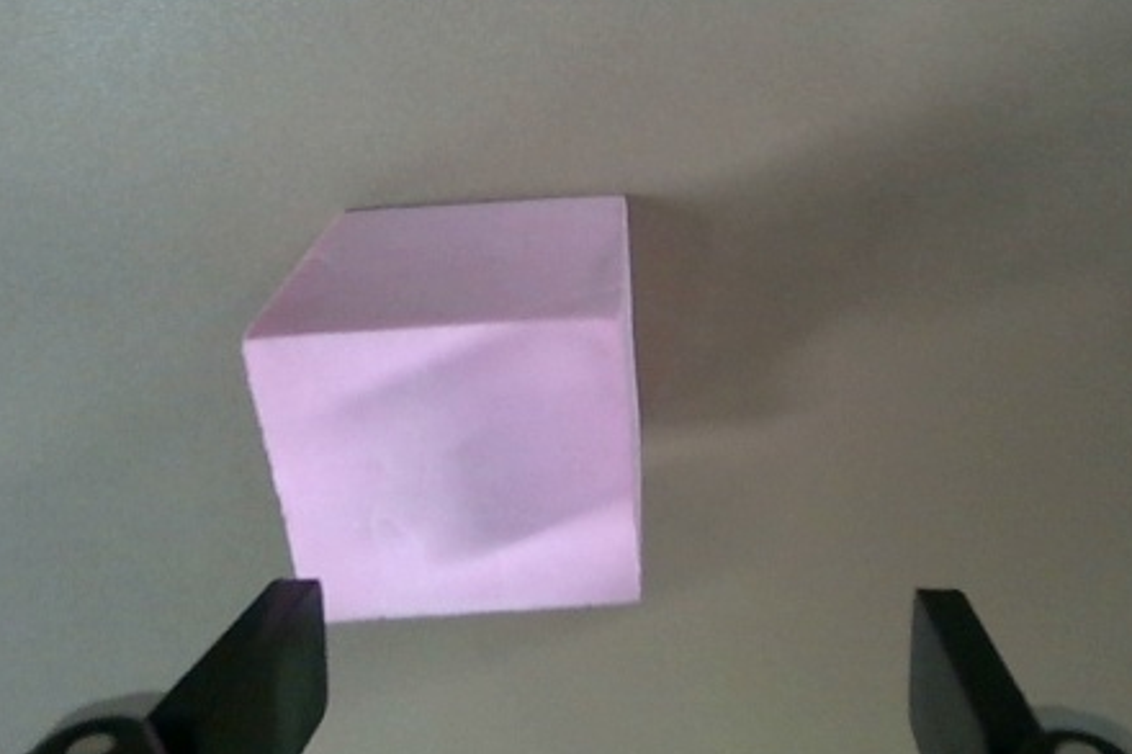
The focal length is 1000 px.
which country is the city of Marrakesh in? Marrakesh is in Morocco.
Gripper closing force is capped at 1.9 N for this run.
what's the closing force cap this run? 1.9 N
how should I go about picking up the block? Center the open jaws over it first, then close gently on two opposite sides.
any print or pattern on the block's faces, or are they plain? Plain, just some soft shadows
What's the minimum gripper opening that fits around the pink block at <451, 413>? 0.062 m
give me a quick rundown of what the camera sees A pink cube-shaped block sits on a plain grey-beige surface, with two dark gripper fingers at the bottom edge of the view.
